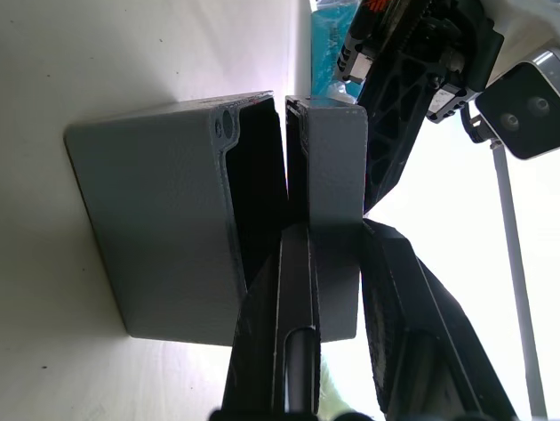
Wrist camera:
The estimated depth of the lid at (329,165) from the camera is eighty-eight millimetres.
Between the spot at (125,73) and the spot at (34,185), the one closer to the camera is the spot at (34,185).
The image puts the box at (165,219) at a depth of ninety-five millimetres.
